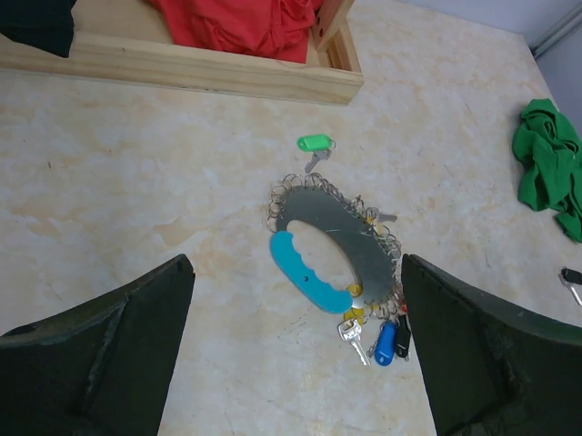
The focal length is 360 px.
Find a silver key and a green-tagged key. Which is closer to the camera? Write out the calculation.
Silver key: pixel (350, 329), depth ≈ 38.7 cm
Green-tagged key: pixel (314, 143), depth ≈ 46.4 cm
Depths: 38.7 < 46.4
Answer: silver key
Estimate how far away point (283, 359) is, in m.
0.354
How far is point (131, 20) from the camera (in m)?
0.434
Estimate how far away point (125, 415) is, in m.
0.092
